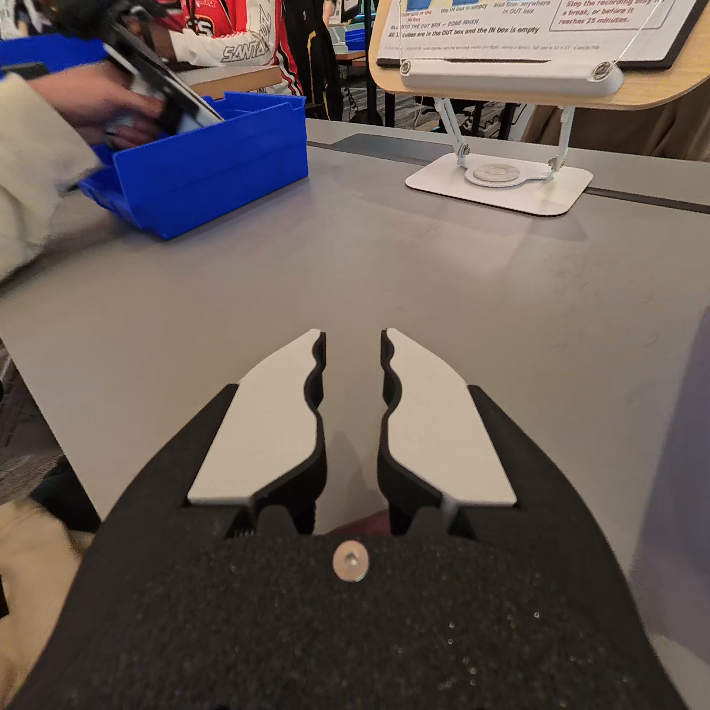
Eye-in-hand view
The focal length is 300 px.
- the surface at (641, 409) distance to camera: 19.1 centimetres
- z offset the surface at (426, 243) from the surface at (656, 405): 15.2 centimetres
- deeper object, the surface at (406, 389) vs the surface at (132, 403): the surface at (132, 403)
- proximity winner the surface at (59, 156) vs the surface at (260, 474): the surface at (260, 474)
